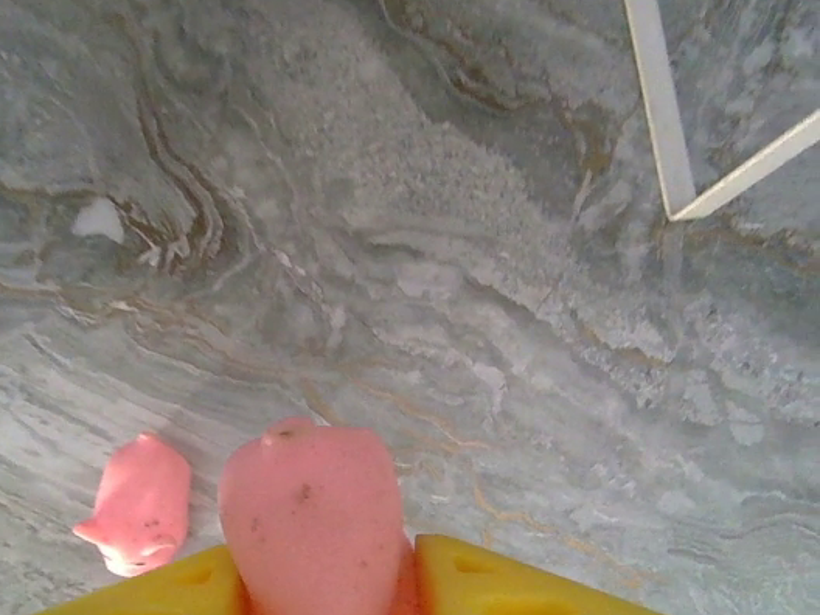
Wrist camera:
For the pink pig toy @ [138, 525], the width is 3 centimeters.
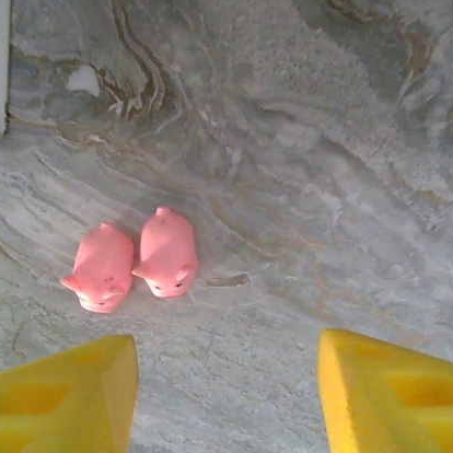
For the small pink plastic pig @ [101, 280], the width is 3 centimeters.
